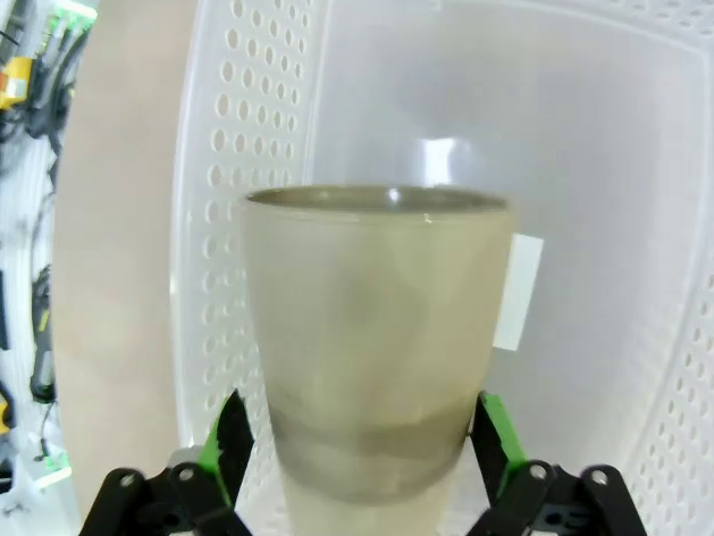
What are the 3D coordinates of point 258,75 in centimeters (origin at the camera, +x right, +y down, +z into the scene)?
(-3.8, -7.4, 14.4)

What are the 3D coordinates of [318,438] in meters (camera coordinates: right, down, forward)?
(-0.011, 0.046, 0.105)

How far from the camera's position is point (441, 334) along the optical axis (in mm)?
99

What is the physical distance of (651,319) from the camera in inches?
6.30

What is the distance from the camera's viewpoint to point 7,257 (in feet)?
1.769

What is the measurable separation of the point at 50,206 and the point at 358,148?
0.532 meters

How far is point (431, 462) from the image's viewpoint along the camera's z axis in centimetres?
11.7

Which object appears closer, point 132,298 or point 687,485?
point 687,485

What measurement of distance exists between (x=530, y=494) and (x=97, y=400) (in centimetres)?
32.5

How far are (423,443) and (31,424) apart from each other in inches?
32.20

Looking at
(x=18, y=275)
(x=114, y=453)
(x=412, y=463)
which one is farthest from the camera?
(x=18, y=275)

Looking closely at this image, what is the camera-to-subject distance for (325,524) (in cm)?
12.1

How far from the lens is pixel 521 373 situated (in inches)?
7.16

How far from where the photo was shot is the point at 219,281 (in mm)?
149

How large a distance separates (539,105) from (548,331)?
10.6 centimetres

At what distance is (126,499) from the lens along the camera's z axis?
7.4cm

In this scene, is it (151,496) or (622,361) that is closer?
(151,496)

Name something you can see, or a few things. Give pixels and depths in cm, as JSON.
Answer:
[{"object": "cup", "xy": [374, 336], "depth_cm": 9.2}, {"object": "basket", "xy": [253, 131], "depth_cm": 15.0}]
